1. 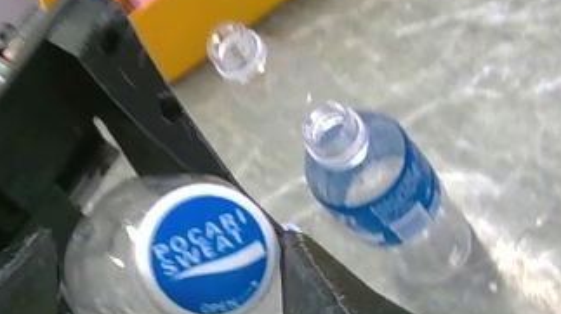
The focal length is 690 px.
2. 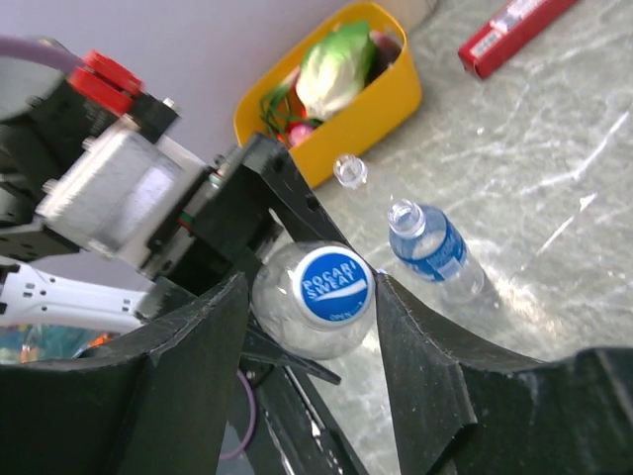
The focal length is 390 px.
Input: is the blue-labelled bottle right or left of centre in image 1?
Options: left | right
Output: right
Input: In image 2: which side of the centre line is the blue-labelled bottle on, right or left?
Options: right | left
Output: right
